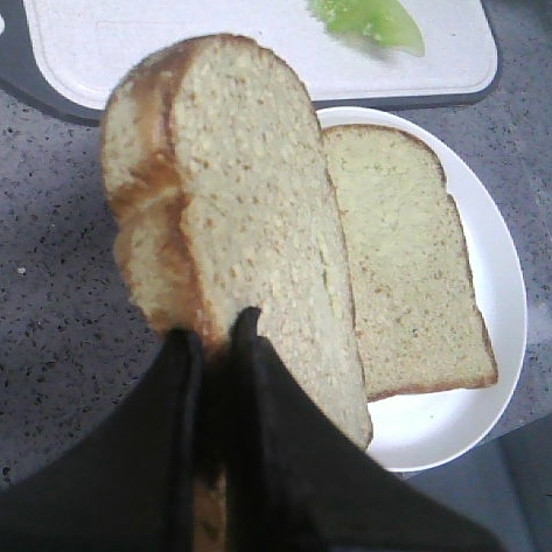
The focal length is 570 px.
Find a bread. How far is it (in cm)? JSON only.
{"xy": [424, 341], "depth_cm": 28.5}
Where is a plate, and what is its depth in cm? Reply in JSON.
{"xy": [421, 430], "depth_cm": 28.4}
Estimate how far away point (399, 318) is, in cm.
28.3
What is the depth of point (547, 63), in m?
0.417
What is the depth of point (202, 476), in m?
0.107
